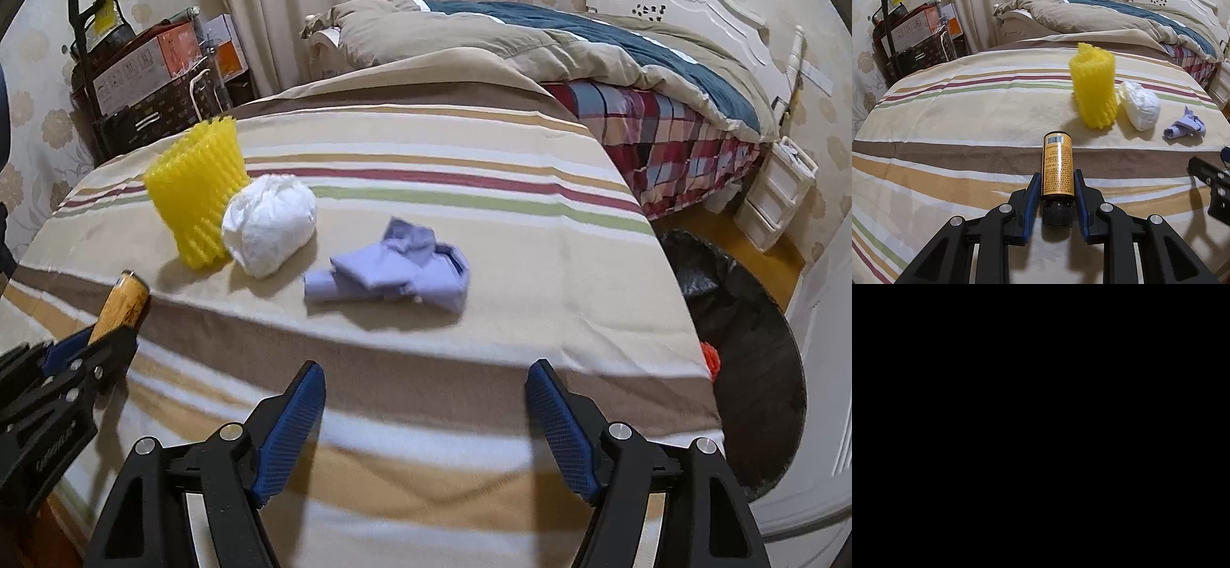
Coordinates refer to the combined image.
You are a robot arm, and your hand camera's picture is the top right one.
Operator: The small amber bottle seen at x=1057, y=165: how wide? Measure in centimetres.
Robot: Around 2.2 centimeters.
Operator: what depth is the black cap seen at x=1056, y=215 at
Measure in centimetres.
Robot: Around 9.6 centimeters.
